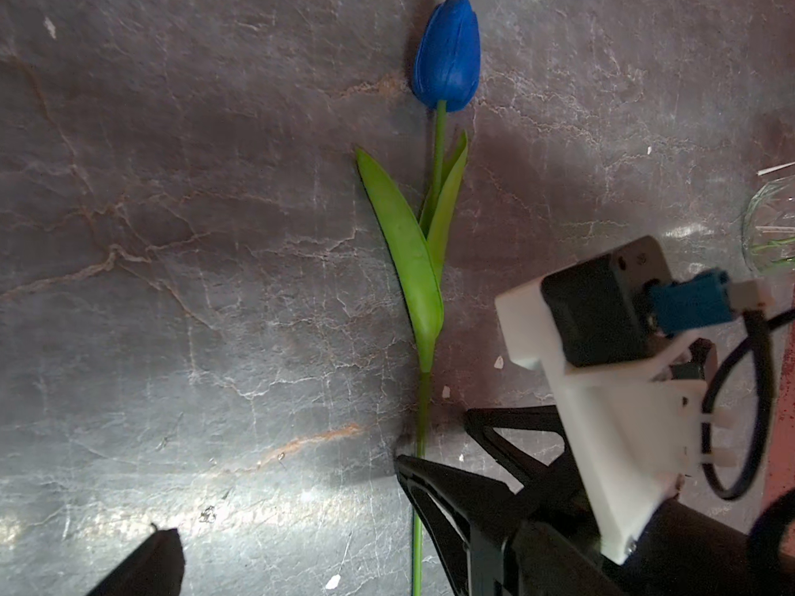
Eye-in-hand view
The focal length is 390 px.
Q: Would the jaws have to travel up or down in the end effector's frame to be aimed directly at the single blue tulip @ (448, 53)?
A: up
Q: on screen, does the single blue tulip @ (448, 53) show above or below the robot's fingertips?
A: above
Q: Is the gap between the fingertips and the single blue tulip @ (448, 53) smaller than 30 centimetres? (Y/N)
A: Y
